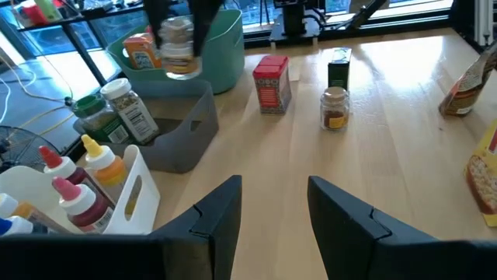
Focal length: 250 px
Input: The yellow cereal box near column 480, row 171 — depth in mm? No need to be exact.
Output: 255 millimeters.
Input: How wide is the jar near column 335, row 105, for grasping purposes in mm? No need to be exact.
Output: 39 millimeters.
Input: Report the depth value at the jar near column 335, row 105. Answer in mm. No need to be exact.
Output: 353 millimeters.
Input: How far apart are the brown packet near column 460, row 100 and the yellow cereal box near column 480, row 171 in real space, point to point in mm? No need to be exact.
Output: 130 millimeters.
